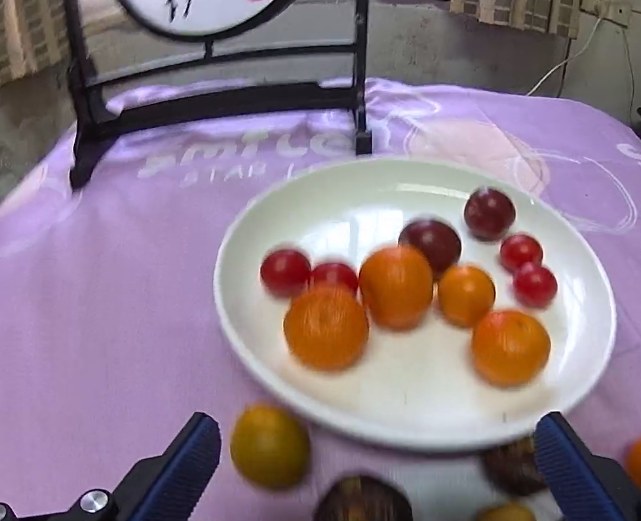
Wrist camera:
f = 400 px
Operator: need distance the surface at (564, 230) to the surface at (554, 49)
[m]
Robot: It comes to 0.985m.
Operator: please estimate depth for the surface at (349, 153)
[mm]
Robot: Approximately 416mm.
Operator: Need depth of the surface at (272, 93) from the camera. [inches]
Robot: 17.5in from the camera.
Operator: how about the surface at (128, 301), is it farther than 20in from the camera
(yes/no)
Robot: no
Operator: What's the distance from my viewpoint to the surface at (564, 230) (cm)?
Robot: It's about 26.6cm away.
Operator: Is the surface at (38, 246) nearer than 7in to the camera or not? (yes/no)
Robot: no
